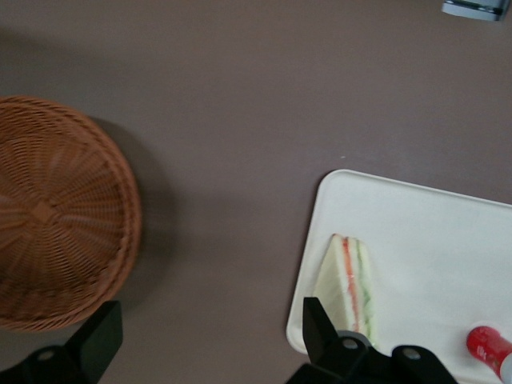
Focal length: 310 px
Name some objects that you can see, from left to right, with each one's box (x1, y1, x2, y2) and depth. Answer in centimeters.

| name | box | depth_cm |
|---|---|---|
| brown wicker basket | [0, 97, 141, 331] | 41.9 |
| white tray | [286, 170, 512, 384] | 42.8 |
| red can | [466, 326, 512, 384] | 40.3 |

